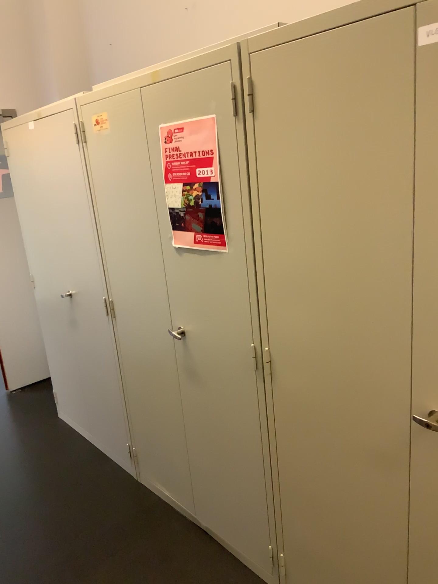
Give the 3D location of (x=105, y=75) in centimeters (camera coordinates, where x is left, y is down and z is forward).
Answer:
(76, -141, 326)

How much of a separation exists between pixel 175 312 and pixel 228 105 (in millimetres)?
825

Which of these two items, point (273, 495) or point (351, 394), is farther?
point (273, 495)

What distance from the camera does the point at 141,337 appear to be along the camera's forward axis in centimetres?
216

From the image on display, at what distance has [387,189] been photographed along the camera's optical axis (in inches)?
43.4

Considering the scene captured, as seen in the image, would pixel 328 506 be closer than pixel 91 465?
Yes

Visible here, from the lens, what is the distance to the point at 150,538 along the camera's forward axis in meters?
2.13

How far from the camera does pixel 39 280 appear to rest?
299cm

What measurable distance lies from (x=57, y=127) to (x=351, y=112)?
1.63 m

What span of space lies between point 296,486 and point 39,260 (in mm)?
2037

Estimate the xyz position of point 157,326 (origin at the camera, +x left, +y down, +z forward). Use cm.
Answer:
(25, 17, 204)

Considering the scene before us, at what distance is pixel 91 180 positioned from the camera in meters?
2.17

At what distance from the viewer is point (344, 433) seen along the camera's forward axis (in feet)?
4.53

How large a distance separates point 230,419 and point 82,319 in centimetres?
116

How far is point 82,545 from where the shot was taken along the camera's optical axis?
7.03 ft

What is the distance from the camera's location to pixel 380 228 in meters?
1.14

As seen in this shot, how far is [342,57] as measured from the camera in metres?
1.12

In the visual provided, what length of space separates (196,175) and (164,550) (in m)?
1.56

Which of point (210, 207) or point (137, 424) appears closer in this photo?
point (210, 207)

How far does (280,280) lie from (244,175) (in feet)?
1.08

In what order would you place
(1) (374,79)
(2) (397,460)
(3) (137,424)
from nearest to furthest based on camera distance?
(1) (374,79) < (2) (397,460) < (3) (137,424)

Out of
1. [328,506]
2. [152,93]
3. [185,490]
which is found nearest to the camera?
[328,506]

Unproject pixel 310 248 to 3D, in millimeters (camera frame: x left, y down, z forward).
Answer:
(-250, -100, 1318)
